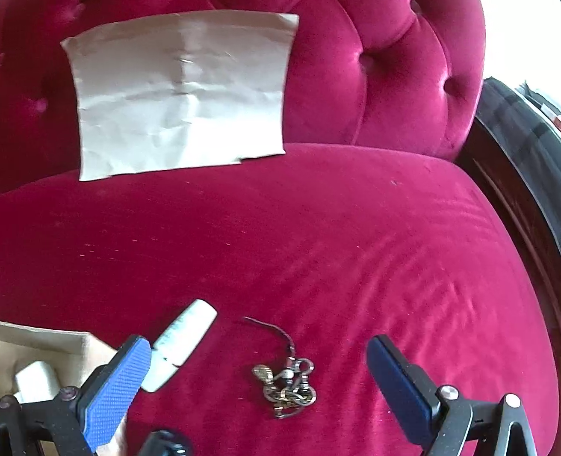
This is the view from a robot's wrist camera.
1. Which object has the greater depth, the spot at 99,138 or the spot at 241,333?
the spot at 99,138
2. Estimate depth: the spot at 285,334.
20.9cm
3. Tell me how far into the scene the spot at 398,284 sits, measured from the camera.
25.2cm
4. Can you estimate how far the spot at 398,284 is from the spot at 219,448?
22.8cm
5. the spot at 194,359 further than 30cm from cam
Write 1 for yes and 0 for no.
0
6. From this vantage point, how far off is the spot at 107,377?
6.3cm
